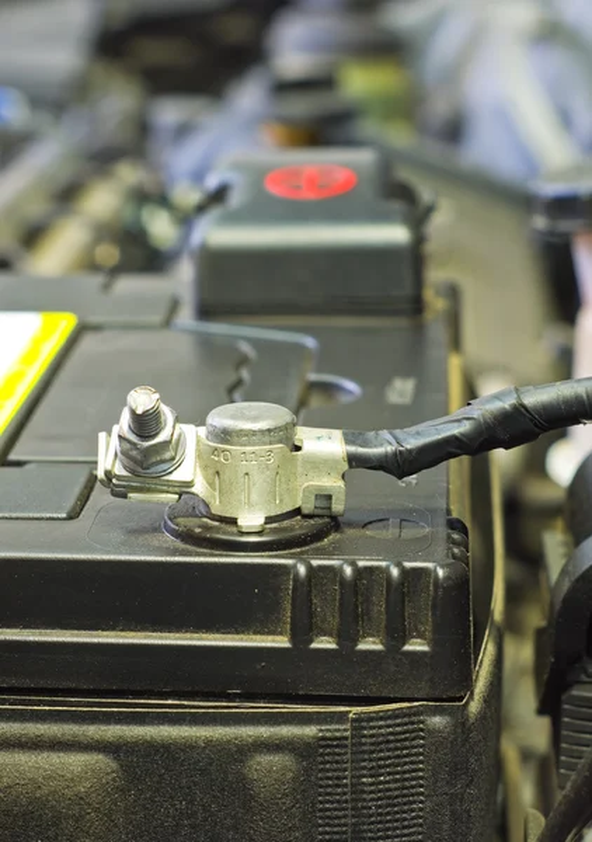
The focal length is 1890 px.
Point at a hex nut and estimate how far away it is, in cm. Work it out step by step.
Pixel: (153, 446)
Opposite edges: (118, 452), (184, 439)
Size in the image = √((184 - 118)² + (452 - 439)²) = 67 px
Real size ≈ 1.2 cm
Distance = focal length × real size / size in the image = 1890 × 1.2 / 67 = 33.9 cm
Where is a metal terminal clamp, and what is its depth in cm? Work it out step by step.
Pixel: (227, 460)
Opposite edges: (98, 446), (342, 475)
Size in the image = √((342 - 98)² + (475 - 446)²) = 246 px
Real size ≈ 4.4 cm
Distance = focal length × real size / size in the image = 1890 × 4.4 / 246 = 33.8 cm
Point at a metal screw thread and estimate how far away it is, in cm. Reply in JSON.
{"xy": [145, 411], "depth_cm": 33.2}
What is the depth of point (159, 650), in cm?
33.9
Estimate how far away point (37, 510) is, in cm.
35.6
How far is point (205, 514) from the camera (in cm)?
34.7
